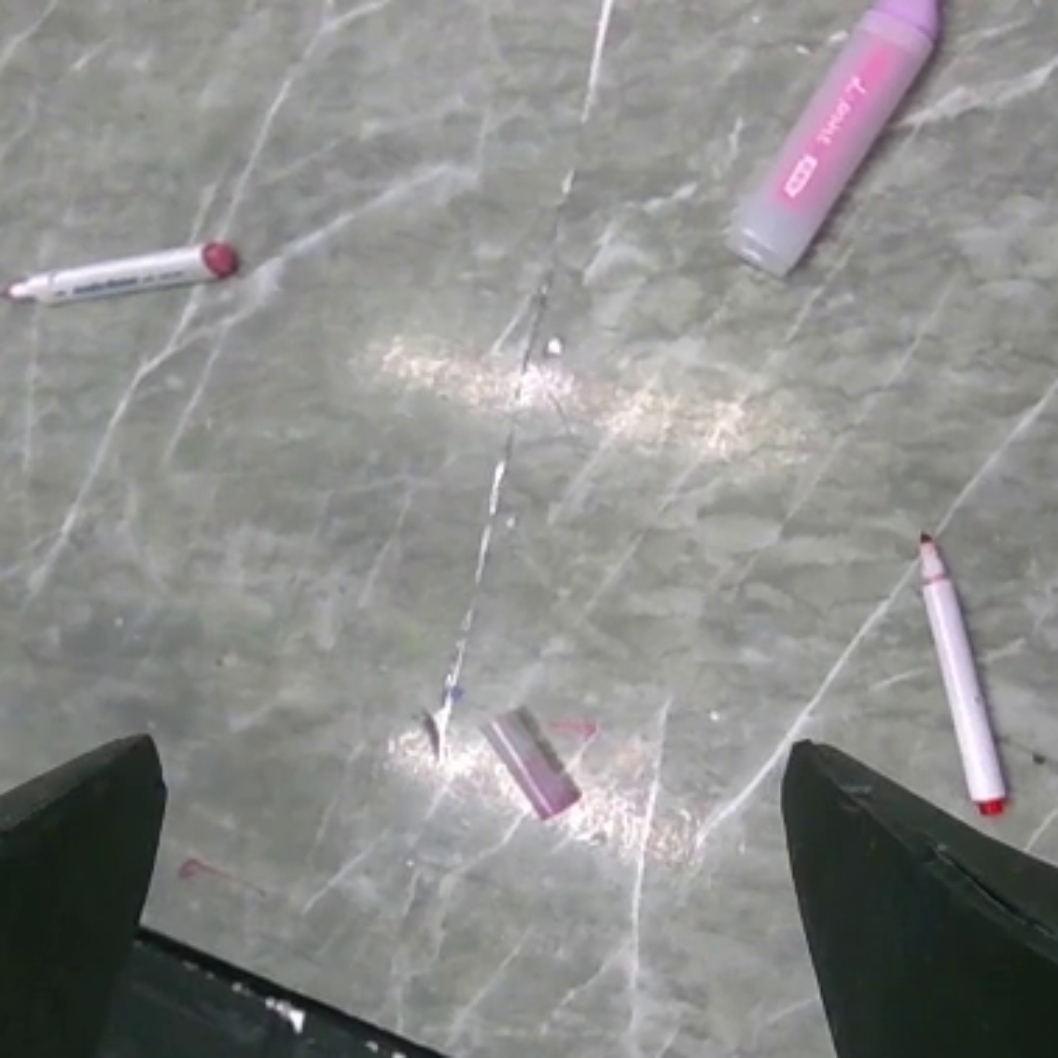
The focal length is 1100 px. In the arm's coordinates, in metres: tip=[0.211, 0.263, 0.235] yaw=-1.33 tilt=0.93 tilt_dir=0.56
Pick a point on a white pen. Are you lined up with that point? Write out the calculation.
White pen: pixel (983, 779)
Where the gripper would land if it went straight down: (763, 689)
Error right in the picture ≈ 0.066 m
Error up in the picture ≈ -0.025 m
Picture right, in the arm's axes = (cos(yaw), sin(yaw)) = (cos(-1.33), sin(-1.33)) = (0.238, -0.971)
Picture up, in the arm's axes = (-sin(yaw), cos(yaw)) = (0.971, 0.238)
Move = error right * picture right + error up * picture up = 0.066 * (0.238, -0.971) + (-0.025) * (0.971, 0.238) = (-0.009, -0.070) m
Goal = tip + move = (0.211, 0.263) + (-0.009, -0.070) = (0.202, 0.193) m
Distance to move = sqrt((-0.009)^2 + (-0.070)^2) = 0.071 m
Lined up (within 0.02 m)? 0.071 >= 0.02, so no
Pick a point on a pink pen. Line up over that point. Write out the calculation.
Pink pen: pixel (885, 54)
Where the gripper would land if it went straight down: (763, 689)
Error right in the picture ≈ 0.038 m
Error up in the picture ≈ 0.190 m
Picture right, in the arm's axes = (cos(yaw), sin(yaw)) = (cos(-1.33), sin(-1.33)) = (0.238, -0.971)
Picture up, in the arm's axes = (-sin(yaw), cos(yaw)) = (0.971, 0.238)
Move = error right * picture right + error up * picture up = 0.038 * (0.238, -0.971) + 0.190 * (0.971, 0.238) = (0.194, 0.008) m
Goal = tip + move = (0.211, 0.263) + (0.194, 0.008) = (0.405, 0.271) m
Distance to move = sqrt(0.194^2 + 0.008^2) = 0.194 m
Lined up before moving (within 0.02 m)? 0.194 >= 0.02, so no
